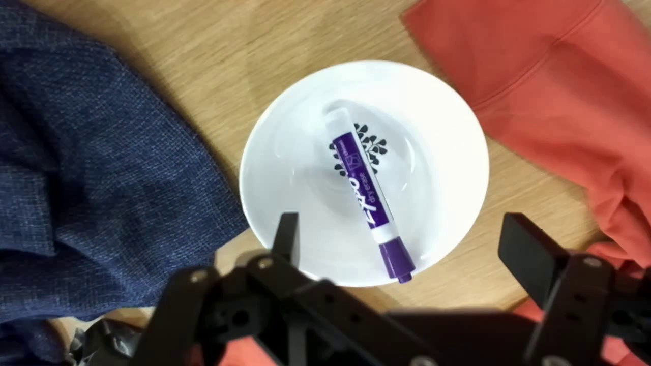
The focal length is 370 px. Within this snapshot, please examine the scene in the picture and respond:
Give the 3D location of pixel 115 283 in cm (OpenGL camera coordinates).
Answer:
(-17.4, -8.1, -30.4)

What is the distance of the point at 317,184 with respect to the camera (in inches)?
11.20

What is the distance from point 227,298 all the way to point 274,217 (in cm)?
14.1

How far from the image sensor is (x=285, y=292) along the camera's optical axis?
0.321 ft

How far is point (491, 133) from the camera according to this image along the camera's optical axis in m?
0.269

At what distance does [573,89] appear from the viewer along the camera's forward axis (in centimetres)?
23.4

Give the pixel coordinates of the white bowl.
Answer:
[441,203]

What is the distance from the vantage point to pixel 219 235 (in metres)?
0.288

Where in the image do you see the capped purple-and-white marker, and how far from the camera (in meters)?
(364, 186), 0.246 meters

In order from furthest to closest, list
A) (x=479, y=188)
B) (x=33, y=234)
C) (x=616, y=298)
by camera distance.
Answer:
(x=33, y=234) → (x=479, y=188) → (x=616, y=298)

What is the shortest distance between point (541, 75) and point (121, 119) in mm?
281

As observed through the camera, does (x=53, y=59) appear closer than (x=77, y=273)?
Yes

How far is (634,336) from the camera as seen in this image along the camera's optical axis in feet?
0.372

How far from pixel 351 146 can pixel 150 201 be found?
158 mm

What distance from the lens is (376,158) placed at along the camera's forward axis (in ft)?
0.921

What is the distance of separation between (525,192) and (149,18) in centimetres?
30.2

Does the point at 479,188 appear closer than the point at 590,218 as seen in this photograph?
Yes

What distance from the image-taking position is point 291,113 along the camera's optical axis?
8.93 inches

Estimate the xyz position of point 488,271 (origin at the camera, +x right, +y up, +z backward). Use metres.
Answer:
(0.144, -0.078, -0.335)
